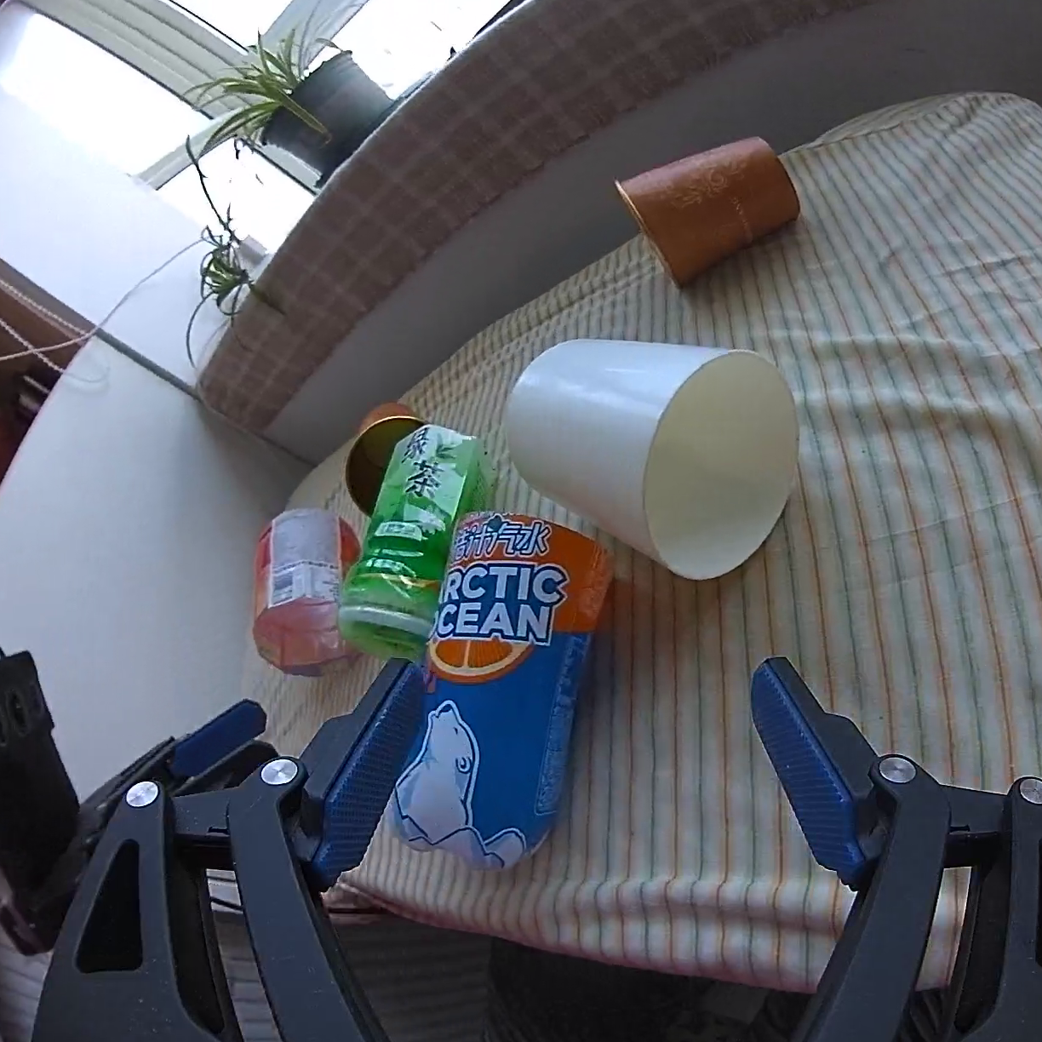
**Question:** Moving the striped bed cover near (1016,563) horizontally to reach the white cup: right or left?
**Answer:** left

**Question:** When the white cup is moved over to the potted plant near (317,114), does it end up farther from the camera or closer to it?
**Answer:** farther

**Question:** In the photo, is the potted plant further right or further left than the striped bed cover near (1016,563)?
**Answer:** left

**Question:** Moving the potted plant toward the striped bed cover near (1016,563): up or down, as seen in the picture?
**Answer:** down

**Question:** Does moving the potted plant to where the striped bed cover near (1016,563) is mean moving it farther from the camera or closer to the camera?
**Answer:** closer

**Question:** Considering only the image's vertical axis, to reach the white cup, which way does the potted plant need to move?
**Answer:** down

